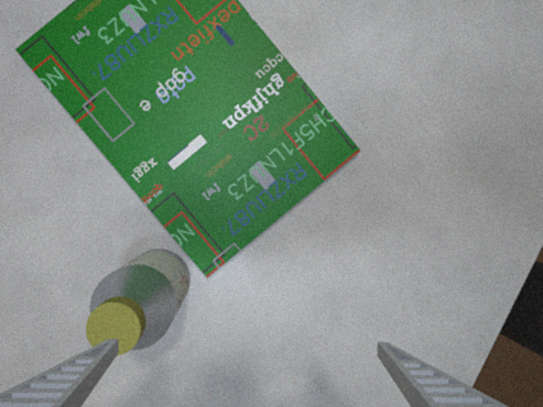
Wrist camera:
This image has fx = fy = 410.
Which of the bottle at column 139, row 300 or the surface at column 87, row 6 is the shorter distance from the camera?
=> The bottle at column 139, row 300.
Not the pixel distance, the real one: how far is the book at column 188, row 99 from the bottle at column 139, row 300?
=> 17.3 centimeters.
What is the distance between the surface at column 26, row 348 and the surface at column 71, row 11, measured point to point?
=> 28.6 centimeters.
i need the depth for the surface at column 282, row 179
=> 34.1 centimeters.
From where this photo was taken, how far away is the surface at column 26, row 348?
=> 34.0 centimeters.
